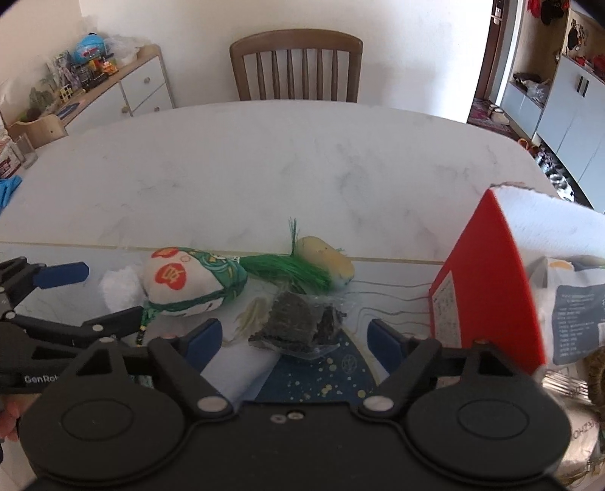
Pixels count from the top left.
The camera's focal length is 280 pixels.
nearer the camera? the dark packet seen at (298,326) or pixel (280,274)
The dark packet seen at (298,326).
What's the range from the camera to pixel (476,156)?
12.3 in.
Checking: how far is pixel (351,176) from my camera right now?
11.3 in.
